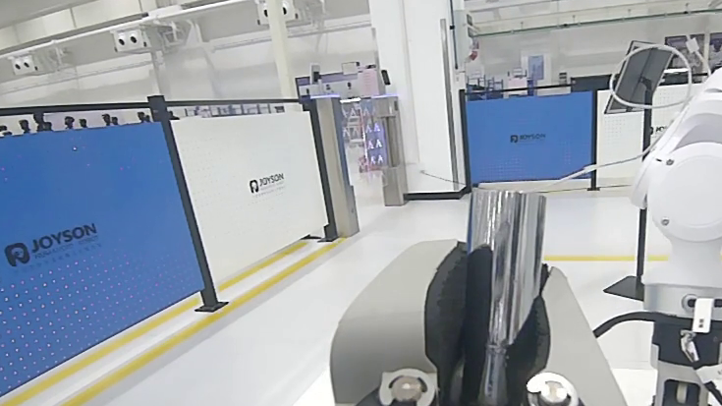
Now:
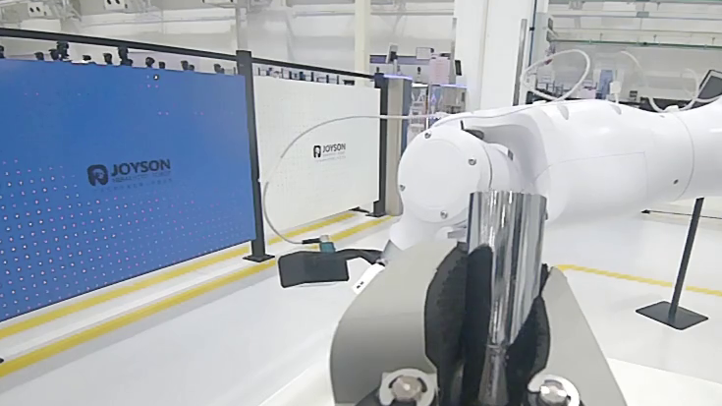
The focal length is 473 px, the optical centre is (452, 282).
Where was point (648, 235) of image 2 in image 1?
[600, 211]
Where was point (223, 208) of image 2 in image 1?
[163, 263]
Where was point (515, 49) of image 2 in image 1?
[439, 50]
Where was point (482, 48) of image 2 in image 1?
[406, 54]
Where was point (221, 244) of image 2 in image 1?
[168, 300]
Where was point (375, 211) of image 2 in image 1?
[327, 236]
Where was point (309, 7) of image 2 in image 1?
[227, 39]
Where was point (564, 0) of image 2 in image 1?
out of view
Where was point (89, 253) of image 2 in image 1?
[23, 338]
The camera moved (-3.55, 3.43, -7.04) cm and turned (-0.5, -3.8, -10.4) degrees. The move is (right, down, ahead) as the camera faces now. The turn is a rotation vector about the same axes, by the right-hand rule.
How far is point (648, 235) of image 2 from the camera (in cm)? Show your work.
In image 1: (600, 211)
Lens distortion: small
Without the rotation = (600, 211) rotated by (0.5, 3.8, 10.4) degrees = (646, 237)
Shift in x = 646 - 648 = -2 px, too small to triangulate
Estimated depth ≈ 408.9 cm
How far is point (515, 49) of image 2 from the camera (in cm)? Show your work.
In image 1: (439, 50)
Lens distortion: small
Without the rotation = (439, 50) rotated by (0.5, 3.8, 10.4) degrees = (513, 48)
Shift in x = 513 - 515 = -2 px, too small to triangulate
Estimated depth ≈ 466.9 cm
